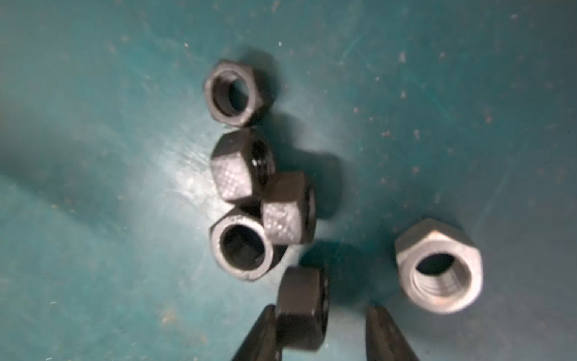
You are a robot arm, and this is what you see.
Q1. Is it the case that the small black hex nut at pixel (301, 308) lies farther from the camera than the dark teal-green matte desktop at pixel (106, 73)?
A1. no

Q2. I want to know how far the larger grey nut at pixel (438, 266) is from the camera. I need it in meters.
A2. 0.081

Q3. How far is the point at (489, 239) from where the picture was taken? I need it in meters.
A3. 0.075

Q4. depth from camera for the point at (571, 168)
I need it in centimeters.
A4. 6.4

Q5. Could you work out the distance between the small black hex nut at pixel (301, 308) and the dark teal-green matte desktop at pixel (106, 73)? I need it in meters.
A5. 0.105

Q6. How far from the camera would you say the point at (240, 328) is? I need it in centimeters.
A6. 11.2

